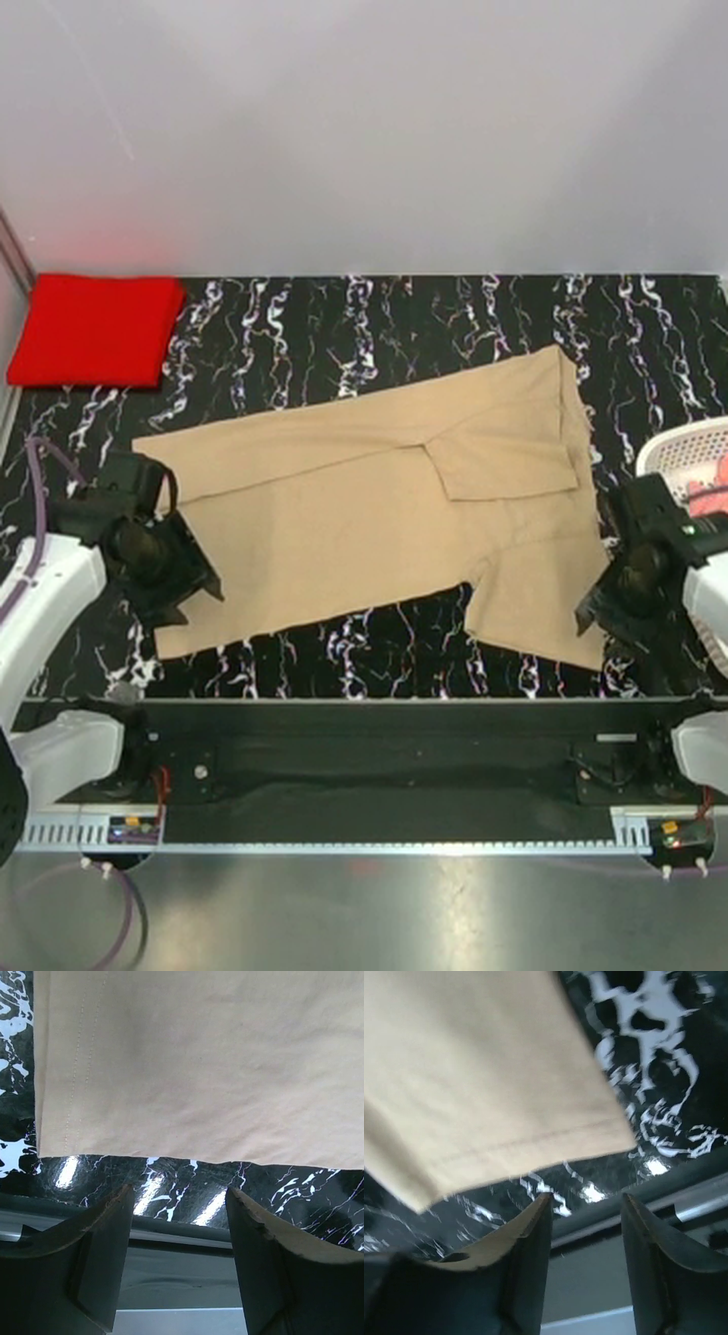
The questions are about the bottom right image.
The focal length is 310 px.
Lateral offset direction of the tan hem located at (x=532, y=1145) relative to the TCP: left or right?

Left

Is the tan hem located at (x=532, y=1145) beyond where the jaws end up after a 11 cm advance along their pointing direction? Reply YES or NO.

NO

